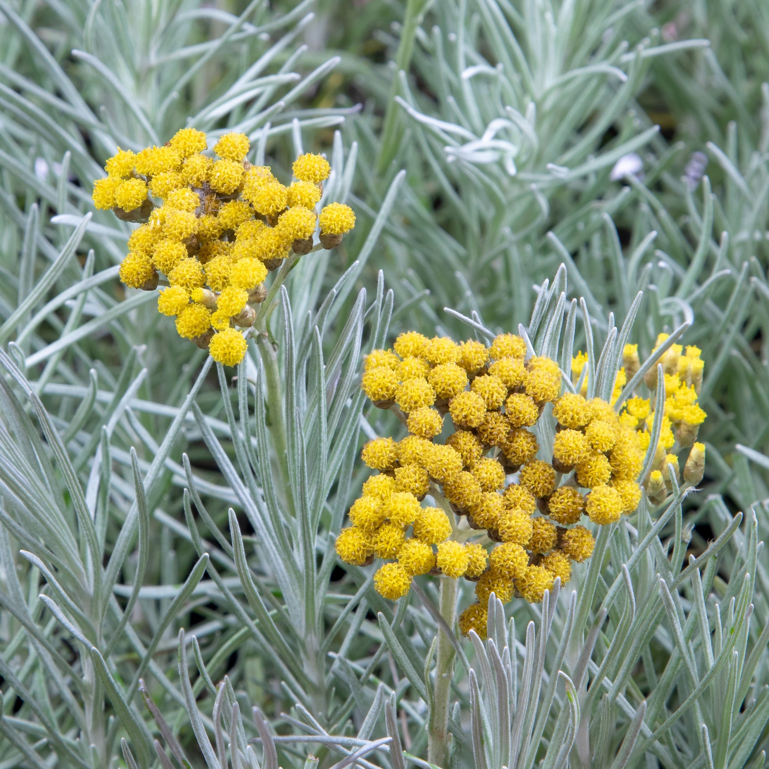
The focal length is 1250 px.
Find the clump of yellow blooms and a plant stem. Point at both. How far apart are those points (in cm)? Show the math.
Clump of yellow blooms: pixel (496, 467), depth ≈ 16.8 cm
Plant stem: pixel (275, 413), depth ≈ 19.0 cm
Gap across the image ≈ 3.2 cm
Depth gap = 19.0 − 16.8 = 2.2 cm
Distance = √(gap across the image² + depth gap²) = √(3.2² + 2.2²) = 3.9 cm
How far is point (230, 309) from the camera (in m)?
0.17
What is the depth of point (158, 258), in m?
0.17
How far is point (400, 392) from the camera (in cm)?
17.3
